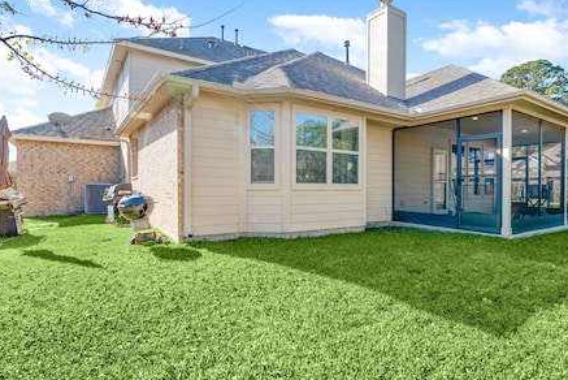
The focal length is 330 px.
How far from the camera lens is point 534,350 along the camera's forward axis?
7.87 ft

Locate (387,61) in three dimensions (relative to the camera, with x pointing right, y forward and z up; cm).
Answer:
(300, 928, 365)

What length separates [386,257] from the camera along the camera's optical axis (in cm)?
540

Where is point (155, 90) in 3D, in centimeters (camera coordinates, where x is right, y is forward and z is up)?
(-248, 689, 196)

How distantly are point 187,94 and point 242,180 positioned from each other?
6.42 feet

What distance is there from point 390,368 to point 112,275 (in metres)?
3.84

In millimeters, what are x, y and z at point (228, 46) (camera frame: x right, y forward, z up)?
(-2284, 14561, 6112)

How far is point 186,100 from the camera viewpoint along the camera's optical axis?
21.3ft

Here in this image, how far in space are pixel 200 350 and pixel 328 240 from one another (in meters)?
4.55

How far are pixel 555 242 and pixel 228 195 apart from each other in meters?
6.86

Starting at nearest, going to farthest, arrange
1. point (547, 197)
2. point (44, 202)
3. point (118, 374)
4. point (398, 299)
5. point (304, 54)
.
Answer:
point (118, 374) → point (398, 299) → point (547, 197) → point (304, 54) → point (44, 202)

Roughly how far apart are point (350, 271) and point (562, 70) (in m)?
38.6

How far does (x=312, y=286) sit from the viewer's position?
406 centimetres

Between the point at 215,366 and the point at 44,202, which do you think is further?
the point at 44,202

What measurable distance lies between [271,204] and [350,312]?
408cm

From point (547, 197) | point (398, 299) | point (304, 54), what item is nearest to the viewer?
point (398, 299)

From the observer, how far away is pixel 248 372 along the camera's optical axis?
7.58 feet

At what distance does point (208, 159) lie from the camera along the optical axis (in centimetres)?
685

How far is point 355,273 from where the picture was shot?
4.52 meters

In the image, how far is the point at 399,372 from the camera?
2.20m

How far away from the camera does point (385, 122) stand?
28.7ft

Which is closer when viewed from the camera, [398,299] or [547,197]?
[398,299]

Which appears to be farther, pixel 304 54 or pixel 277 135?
pixel 304 54
